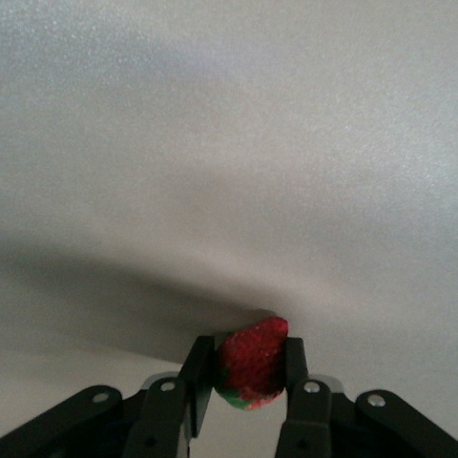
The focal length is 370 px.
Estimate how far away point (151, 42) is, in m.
0.125
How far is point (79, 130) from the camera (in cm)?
13.1
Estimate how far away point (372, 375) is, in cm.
17.7
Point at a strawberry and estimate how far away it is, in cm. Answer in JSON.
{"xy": [250, 365], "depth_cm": 14.2}
